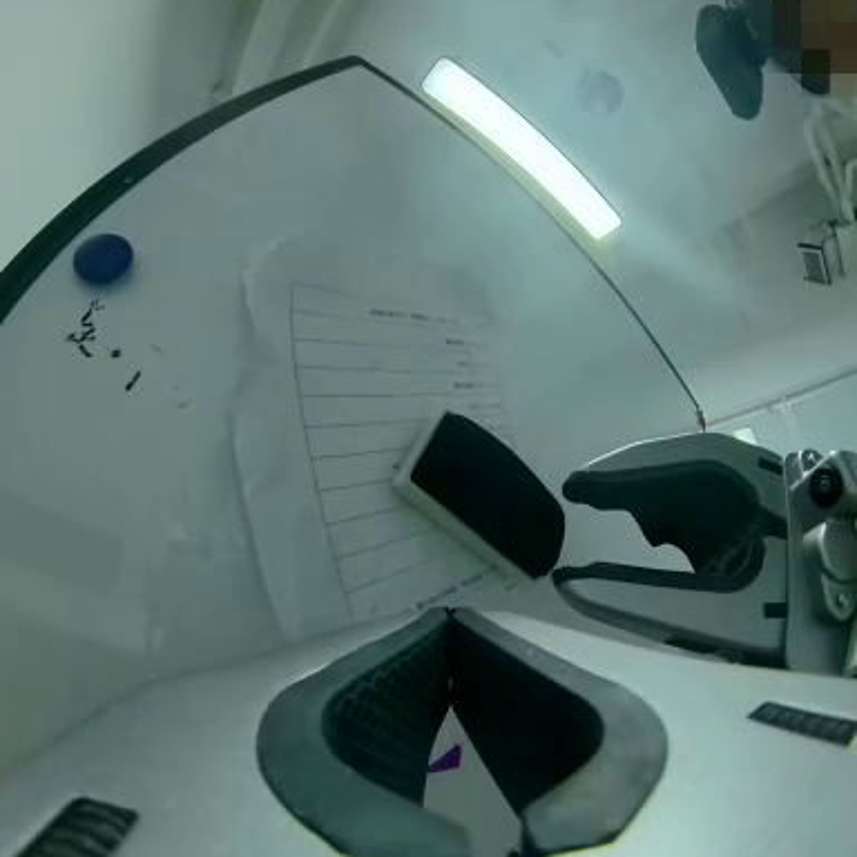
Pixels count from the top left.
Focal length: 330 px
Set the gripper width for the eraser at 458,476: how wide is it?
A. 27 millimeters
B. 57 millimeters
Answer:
B. 57 millimeters
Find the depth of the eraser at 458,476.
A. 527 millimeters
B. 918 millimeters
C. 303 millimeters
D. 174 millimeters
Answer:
D. 174 millimeters
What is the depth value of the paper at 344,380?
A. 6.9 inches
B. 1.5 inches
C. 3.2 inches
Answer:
A. 6.9 inches
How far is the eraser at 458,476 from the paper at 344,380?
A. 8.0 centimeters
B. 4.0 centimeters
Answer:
A. 8.0 centimeters
